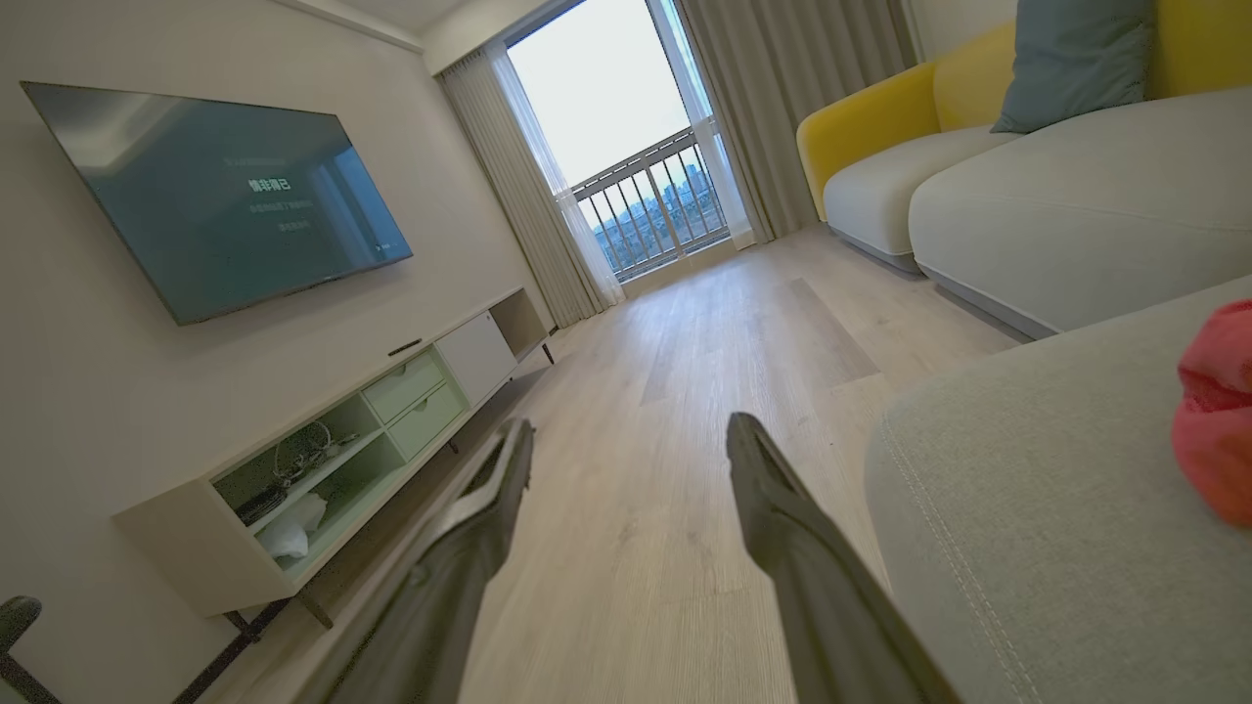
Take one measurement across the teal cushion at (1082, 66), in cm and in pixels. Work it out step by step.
Physical span ≈ 33.3 cm
Endpoints: (1013, 66), (1146, 66)
Span in the image = 1146 - 1013 = 133 px
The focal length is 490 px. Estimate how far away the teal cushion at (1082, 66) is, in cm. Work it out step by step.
Distance = focal length * physical span / span in the image = 490 * 33.3 / 133 = 122.7 cm
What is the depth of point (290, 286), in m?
1.719
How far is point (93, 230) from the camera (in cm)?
129.1
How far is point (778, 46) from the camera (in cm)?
306.9
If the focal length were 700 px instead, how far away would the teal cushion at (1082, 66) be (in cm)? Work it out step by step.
Distance = focal length * physical span / span in the image = 700 * 33.3 / 133 = 175.3 cm
